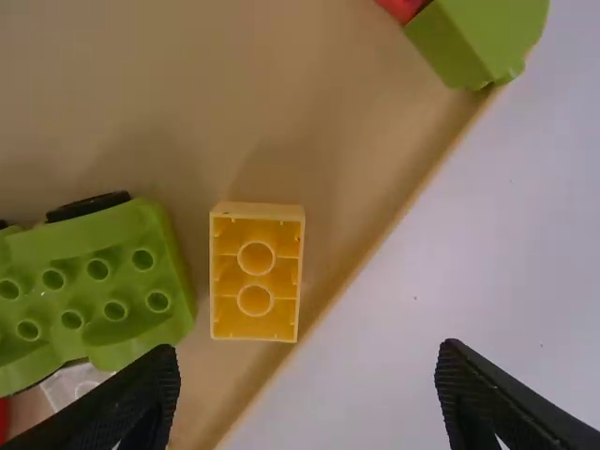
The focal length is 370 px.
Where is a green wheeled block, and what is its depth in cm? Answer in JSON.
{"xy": [98, 282], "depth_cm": 12.8}
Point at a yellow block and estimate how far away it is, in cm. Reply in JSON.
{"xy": [255, 272], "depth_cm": 12.9}
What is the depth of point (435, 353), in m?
0.17
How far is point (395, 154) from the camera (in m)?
0.14
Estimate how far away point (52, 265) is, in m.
0.12
